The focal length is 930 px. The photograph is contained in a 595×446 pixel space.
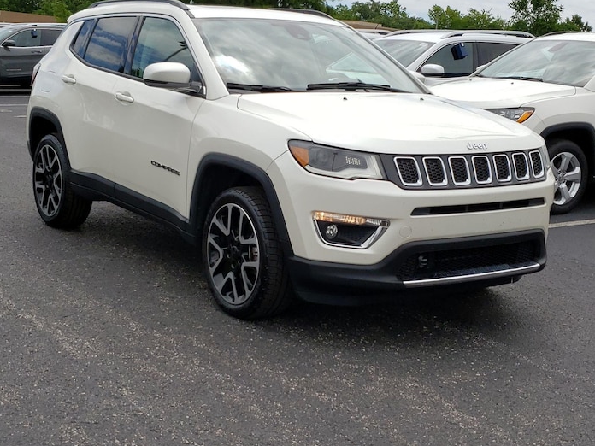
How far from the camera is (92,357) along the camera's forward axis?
4547mm

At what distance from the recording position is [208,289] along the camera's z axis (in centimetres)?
577

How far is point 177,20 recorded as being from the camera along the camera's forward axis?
19.8 ft

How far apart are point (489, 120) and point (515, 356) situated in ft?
4.56

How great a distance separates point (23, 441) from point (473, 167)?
2587 millimetres

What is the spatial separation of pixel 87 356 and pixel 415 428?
167 centimetres

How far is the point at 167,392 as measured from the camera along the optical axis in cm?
415

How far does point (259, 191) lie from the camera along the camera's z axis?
513 centimetres

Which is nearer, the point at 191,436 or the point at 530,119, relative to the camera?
the point at 191,436

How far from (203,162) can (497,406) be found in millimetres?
2196

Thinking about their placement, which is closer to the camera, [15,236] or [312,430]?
[312,430]

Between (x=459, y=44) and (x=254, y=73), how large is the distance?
794cm

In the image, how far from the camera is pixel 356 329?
5.16 meters

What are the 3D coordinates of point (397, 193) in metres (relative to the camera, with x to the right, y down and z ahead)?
(0.49, -0.15, 4.60)

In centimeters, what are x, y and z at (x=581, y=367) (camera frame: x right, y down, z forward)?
(144, 73, 474)

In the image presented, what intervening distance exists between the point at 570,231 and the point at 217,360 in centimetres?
478

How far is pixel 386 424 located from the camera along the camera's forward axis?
3.92 meters

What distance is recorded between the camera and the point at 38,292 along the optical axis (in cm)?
562

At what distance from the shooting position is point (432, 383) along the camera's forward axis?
4.41m

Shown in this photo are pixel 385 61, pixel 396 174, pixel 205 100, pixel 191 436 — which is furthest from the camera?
pixel 385 61

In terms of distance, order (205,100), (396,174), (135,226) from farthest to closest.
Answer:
(135,226) > (205,100) > (396,174)

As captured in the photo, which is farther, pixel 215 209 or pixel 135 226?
pixel 135 226

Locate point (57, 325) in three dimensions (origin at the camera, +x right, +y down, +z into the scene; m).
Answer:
(-1.29, 0.55, 5.00)
